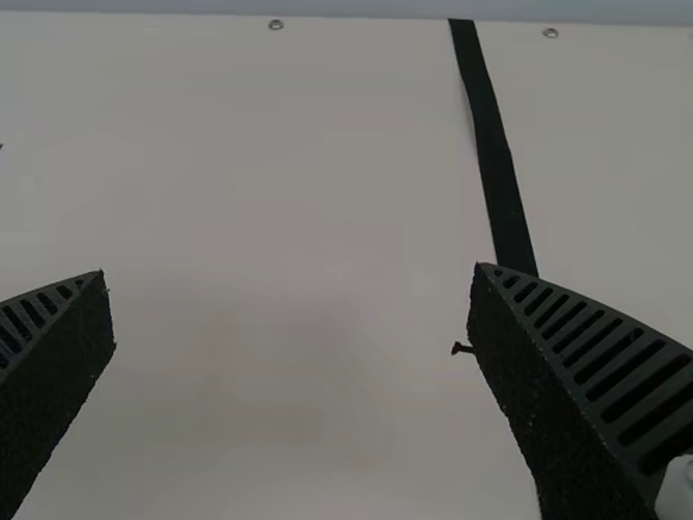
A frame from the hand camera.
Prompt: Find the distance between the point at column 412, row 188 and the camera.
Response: about 15.4 inches

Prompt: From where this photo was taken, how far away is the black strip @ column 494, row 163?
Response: about 16.2 inches

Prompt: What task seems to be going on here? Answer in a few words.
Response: Unclear, perhaps reaching for the black strip

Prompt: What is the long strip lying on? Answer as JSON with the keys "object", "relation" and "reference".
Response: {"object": "black strip", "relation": "on", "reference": "pale flat surface"}

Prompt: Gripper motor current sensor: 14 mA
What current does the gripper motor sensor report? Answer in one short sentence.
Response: The gripper motor sensor reports 14 mA.

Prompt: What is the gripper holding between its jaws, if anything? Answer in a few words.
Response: Nothing, the jaws are open

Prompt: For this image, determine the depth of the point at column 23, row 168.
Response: about 15.5 inches

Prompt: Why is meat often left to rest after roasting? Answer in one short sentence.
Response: Resting helps the meat keep more of its juices when it is cut.

